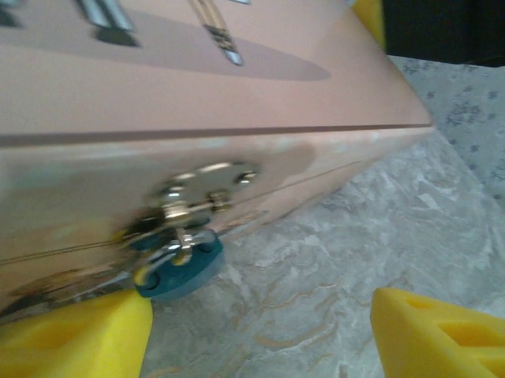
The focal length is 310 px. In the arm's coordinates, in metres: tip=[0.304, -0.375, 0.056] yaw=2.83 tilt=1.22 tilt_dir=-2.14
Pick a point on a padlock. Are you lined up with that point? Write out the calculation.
Padlock: pixel (178, 269)
Spot straight below the gripper: (203, 333)
Error right in the picture ≈ -0.027 m
Error up in the picture ≈ 0.005 m
Picture right, in the arm's axes = (cos(yaw), sin(yaw)) = (cos(2.83), sin(2.83)) = (-0.952, 0.307)
Picture up, in the arm's axes = (-sin(yaw), cos(yaw)) = (-0.307, -0.952)
Move = error right × picture right + error up × picture up = -0.027 × (-0.952, 0.307) + 0.005 × (-0.307, -0.952) = (0.024, -0.013) m
Target = tip + move = (0.304, -0.375) + (0.024, -0.013) = (0.328, -0.388) m
Distance to move = √(0.024² + (-0.013)²) = 0.027 m
Lined up (within 0.02 m)? 0.027 ≥ 0.02, so no
